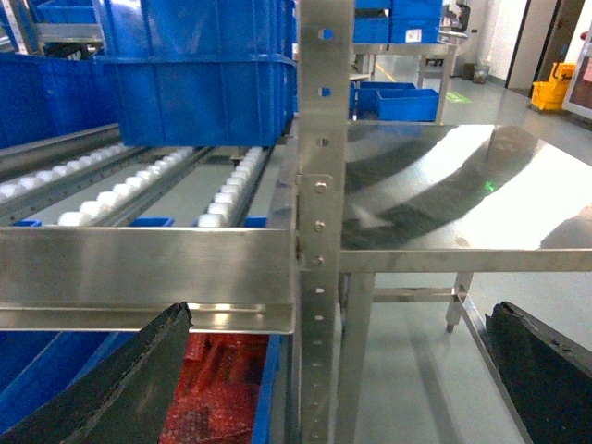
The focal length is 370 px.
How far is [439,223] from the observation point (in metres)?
0.555

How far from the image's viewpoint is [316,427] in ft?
2.111

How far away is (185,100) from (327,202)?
0.441 m

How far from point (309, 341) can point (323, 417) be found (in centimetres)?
19.2

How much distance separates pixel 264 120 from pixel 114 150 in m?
0.302

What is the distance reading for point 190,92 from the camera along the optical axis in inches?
27.28

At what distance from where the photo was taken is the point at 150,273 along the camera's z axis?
11.33 inches

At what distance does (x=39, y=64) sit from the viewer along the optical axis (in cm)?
70.9

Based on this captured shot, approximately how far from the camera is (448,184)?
2.235 feet

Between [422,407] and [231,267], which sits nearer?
[231,267]

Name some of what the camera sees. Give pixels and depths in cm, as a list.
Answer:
- rack post [318, 212]: 41.2 cm
- steel table [462, 195]: 64.1 cm

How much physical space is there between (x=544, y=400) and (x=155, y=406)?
8.4 cm

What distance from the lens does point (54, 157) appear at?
2.185 feet

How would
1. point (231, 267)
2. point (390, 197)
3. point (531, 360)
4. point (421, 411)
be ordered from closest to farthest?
1. point (531, 360)
2. point (231, 267)
3. point (390, 197)
4. point (421, 411)

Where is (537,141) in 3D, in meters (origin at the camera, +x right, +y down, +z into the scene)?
(0.568, -0.217, 0.888)

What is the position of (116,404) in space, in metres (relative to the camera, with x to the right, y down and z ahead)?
(-0.033, 0.031, 0.066)

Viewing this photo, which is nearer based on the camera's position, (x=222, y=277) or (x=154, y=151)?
(x=222, y=277)

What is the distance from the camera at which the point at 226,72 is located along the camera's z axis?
67.2cm
